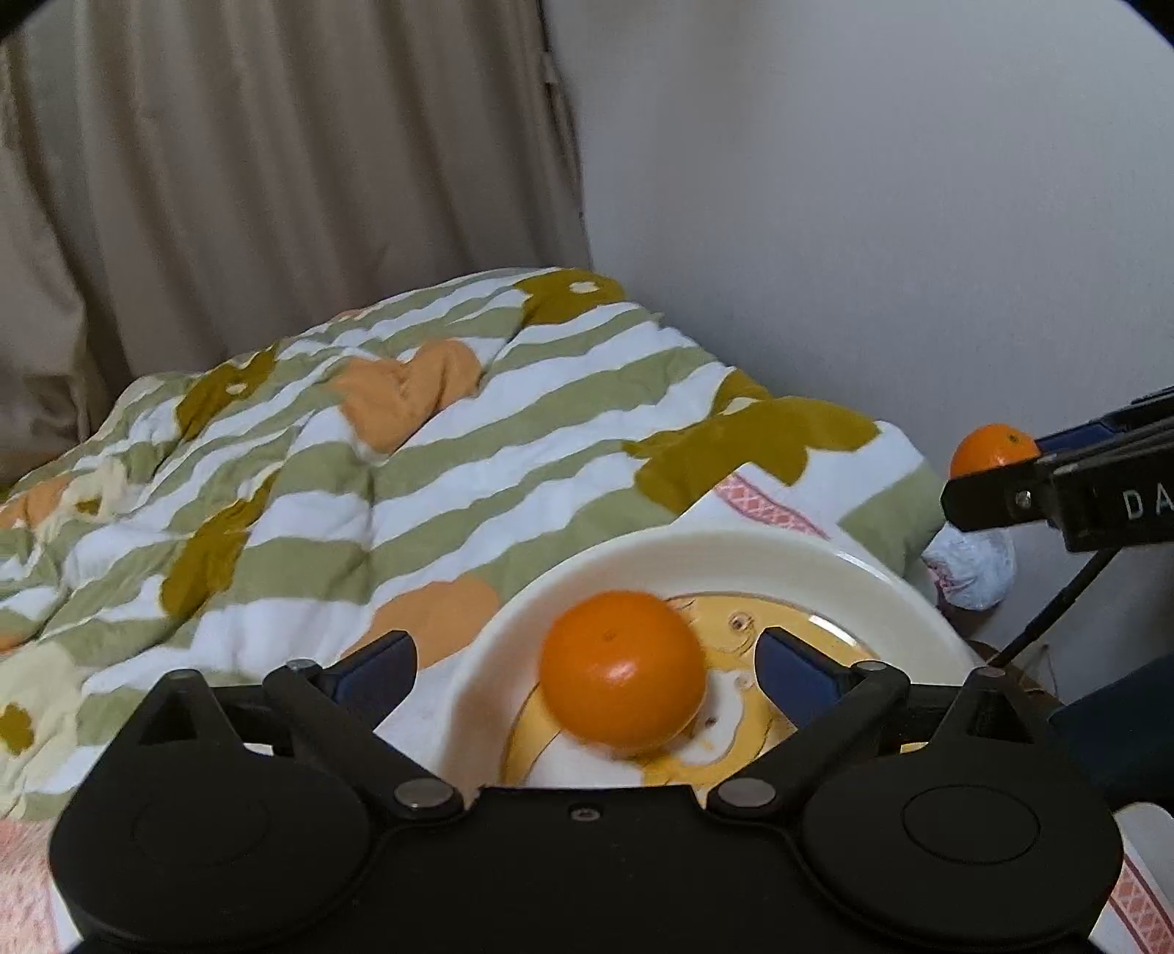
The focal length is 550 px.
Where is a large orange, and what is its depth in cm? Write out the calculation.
Position in the image: (621, 667)
Opposite edges: (555, 720), (688, 625)
Apparent span = sqrt((688 - 555)**2 + (720 - 625)**2) = 163 px
Actual span ~ 5.5 cm
Distance from the camera = focal length * actual span / apparent span = 550 * 5.5 / 163 = 18.6 cm
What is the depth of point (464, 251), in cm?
120.3
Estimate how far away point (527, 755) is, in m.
0.19
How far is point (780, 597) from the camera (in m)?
0.23
